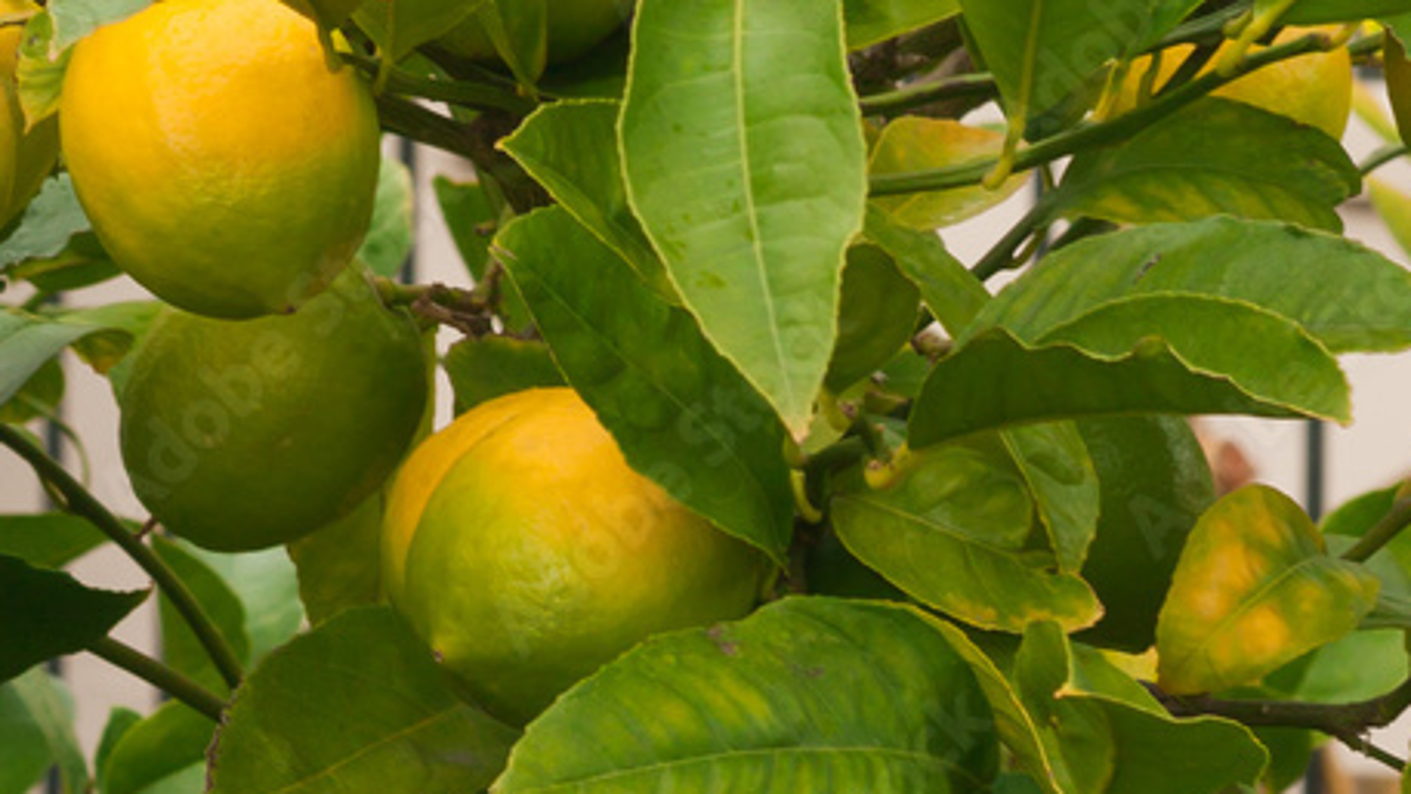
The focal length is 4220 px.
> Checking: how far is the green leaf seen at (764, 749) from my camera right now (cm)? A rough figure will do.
Around 72 centimeters.
